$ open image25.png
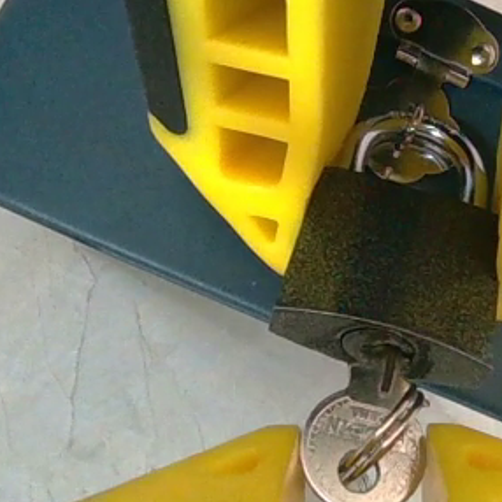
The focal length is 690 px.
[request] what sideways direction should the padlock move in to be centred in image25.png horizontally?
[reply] left
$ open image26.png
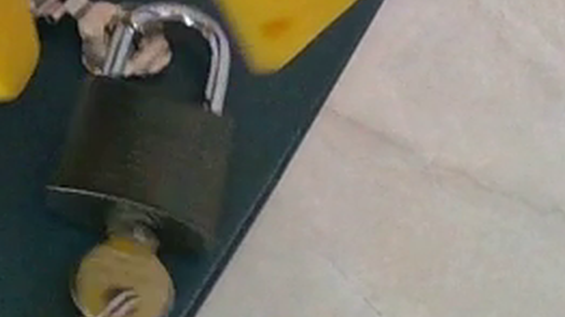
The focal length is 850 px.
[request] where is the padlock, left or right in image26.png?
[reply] left
